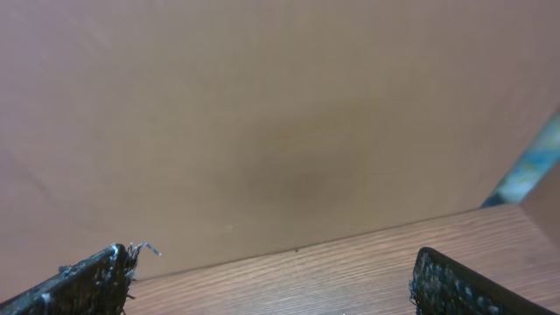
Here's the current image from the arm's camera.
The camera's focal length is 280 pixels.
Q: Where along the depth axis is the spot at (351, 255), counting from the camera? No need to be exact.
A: Depth: 52 cm.
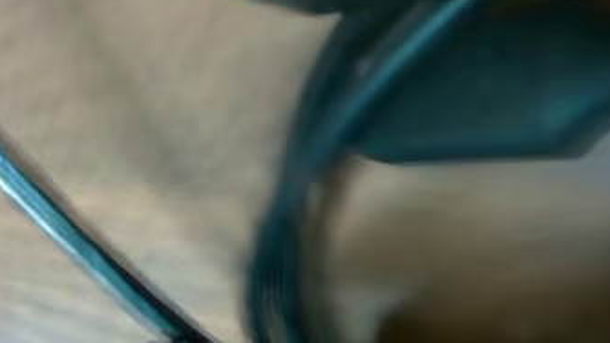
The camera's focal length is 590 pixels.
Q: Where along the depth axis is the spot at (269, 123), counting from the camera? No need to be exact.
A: Depth: 9 cm.
